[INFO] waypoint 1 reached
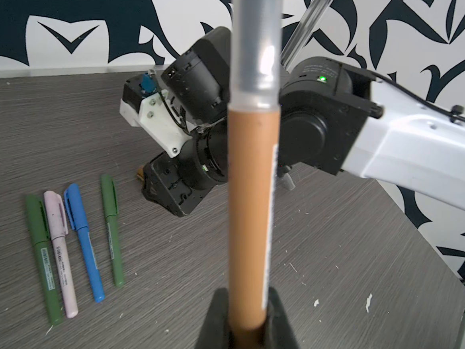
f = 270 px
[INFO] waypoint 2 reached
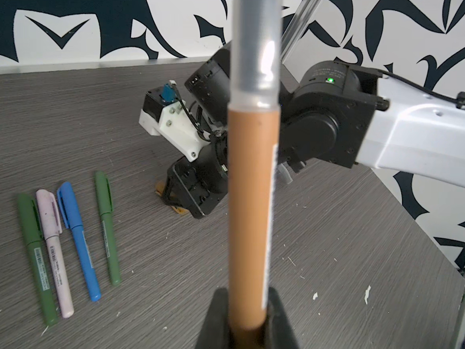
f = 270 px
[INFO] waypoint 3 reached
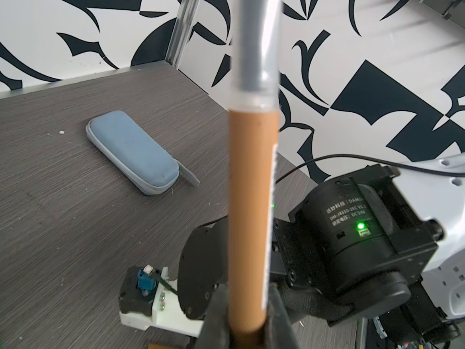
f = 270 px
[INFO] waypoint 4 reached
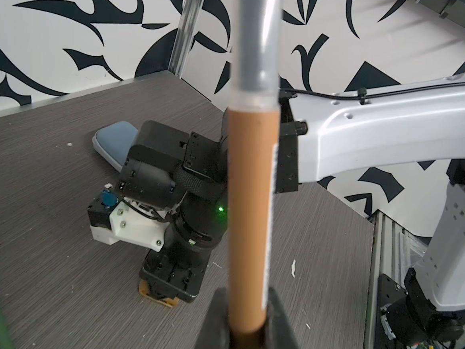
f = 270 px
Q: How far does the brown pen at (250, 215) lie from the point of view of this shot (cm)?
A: Roughly 5.8 centimeters from the viewpoint.
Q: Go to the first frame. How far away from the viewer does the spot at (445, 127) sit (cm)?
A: Close to 16.6 centimeters.
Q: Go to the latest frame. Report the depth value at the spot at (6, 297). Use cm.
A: I'd say 32.3 centimeters.
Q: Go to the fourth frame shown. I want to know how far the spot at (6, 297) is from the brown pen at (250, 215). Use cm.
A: It comes to 38.9 centimeters.
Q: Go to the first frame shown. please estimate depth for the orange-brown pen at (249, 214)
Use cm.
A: 6.4 centimeters or so.
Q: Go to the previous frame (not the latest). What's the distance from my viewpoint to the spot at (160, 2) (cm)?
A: Looks like 66.2 centimeters.
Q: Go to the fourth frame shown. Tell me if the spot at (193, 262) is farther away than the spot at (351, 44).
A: No.
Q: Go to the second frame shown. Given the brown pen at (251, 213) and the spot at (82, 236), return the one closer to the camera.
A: That's the brown pen at (251, 213).
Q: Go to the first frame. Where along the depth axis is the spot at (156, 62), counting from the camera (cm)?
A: 57.9 centimeters from the camera.
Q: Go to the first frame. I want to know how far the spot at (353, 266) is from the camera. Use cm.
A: 48.9 centimeters or so.
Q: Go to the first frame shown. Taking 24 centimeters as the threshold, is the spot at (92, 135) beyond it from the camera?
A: Yes.
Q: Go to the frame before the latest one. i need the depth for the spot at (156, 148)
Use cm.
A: 48.5 centimeters.
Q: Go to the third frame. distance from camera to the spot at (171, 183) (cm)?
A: I'd estimate 46.8 centimeters.
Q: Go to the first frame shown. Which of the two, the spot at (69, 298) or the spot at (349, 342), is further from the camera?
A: The spot at (349, 342).
